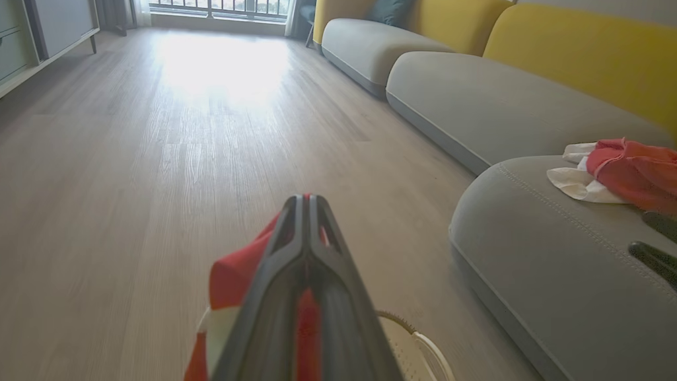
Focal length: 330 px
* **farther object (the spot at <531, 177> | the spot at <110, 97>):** spot at <110, 97>
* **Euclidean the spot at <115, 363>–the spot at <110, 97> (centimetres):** 143
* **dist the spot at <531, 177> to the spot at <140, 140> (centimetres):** 131
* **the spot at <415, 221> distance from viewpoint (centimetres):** 106
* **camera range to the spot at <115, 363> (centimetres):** 58
